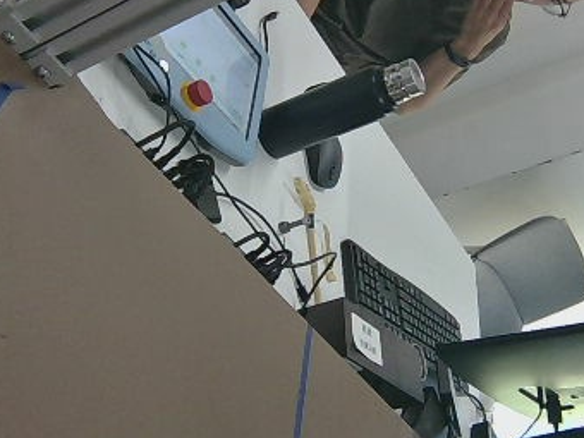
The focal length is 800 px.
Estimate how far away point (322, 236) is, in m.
1.148
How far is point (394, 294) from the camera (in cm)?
128.6
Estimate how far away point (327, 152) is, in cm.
118.9
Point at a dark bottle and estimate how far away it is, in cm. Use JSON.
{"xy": [349, 103], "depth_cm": 102.0}
